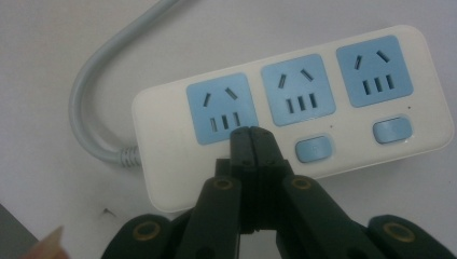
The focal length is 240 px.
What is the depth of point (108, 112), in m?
0.16
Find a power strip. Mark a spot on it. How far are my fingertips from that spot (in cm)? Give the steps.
Where the fingertips would meet: pixel (246, 143), depth ~ 11.2 cm
Power strip: pixel (345, 96), depth ~ 12.3 cm
Ahead = object depth - fingertip depth = 12.3 - 11.2 = 1.1 cm
Right of the fingertips ~ 5.3 cm
Down from the fingertips ~ -2.4 cm
Straight-line distance = sqrt(ahead**2 + right**2 + down**2) = sqrt(1.1**2 + 5.3**2 + (-2.4)**2) = 5.9 cm
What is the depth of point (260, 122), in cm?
12.5
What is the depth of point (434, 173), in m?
0.15
